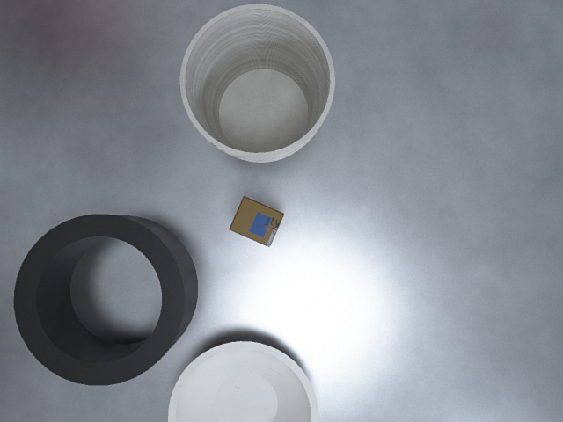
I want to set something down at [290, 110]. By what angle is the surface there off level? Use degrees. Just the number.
0

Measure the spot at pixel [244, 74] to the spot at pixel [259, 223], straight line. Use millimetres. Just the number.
116

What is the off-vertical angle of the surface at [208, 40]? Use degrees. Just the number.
2

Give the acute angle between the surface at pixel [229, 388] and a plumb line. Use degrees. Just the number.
90

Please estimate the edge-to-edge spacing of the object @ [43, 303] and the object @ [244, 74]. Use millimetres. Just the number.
65

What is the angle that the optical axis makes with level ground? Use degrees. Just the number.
88

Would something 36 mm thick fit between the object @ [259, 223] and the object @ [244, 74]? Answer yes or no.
no

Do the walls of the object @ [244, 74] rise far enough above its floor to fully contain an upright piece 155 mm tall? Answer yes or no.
no

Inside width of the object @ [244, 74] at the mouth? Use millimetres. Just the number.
78

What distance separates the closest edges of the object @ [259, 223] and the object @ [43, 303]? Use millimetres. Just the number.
38

